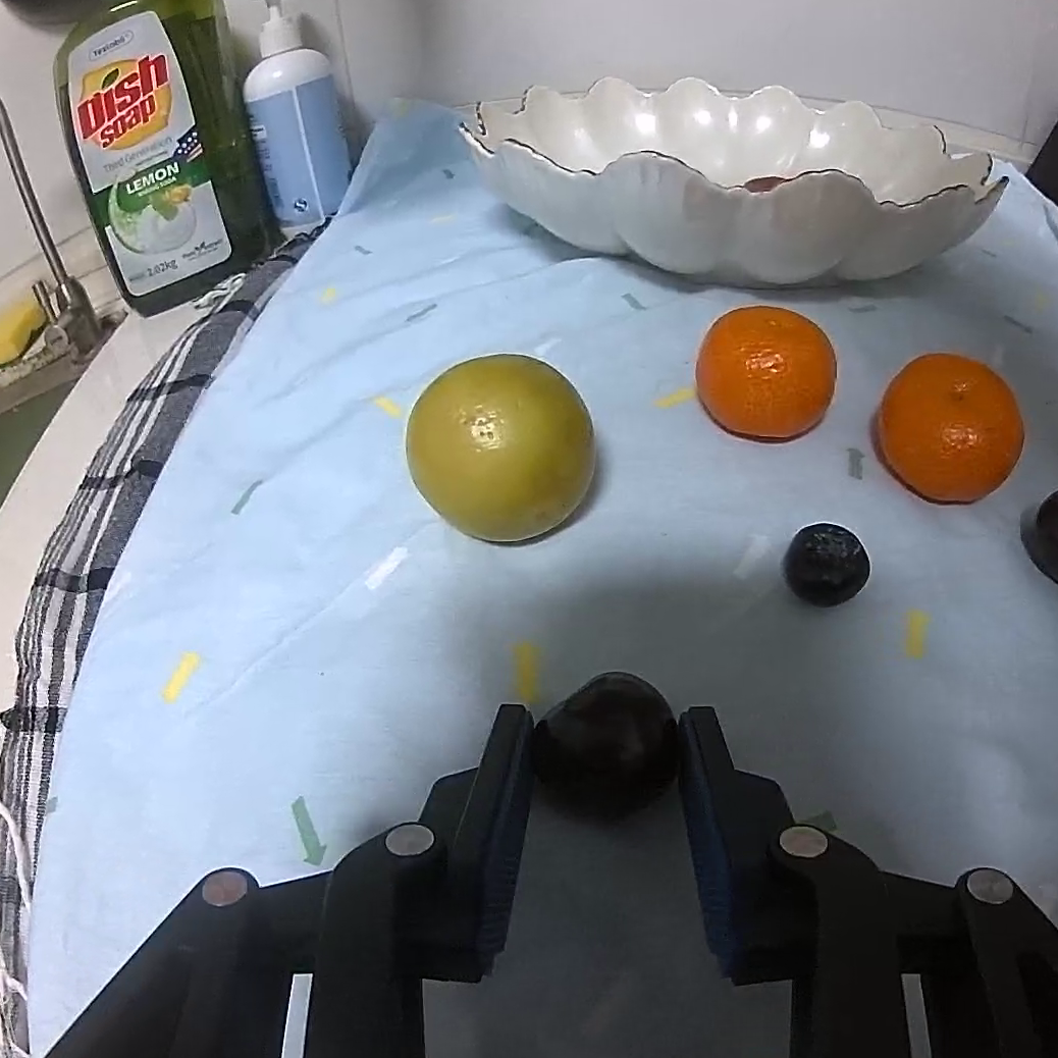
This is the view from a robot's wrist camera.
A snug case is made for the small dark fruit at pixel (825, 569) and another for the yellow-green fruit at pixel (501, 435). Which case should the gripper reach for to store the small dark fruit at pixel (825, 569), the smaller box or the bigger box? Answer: The smaller box
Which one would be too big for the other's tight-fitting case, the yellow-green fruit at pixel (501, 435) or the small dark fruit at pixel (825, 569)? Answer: The yellow-green fruit
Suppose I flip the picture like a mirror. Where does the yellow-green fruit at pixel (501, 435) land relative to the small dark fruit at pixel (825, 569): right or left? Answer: Right
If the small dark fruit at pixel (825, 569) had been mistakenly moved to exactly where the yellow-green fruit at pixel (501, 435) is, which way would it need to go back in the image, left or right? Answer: Right
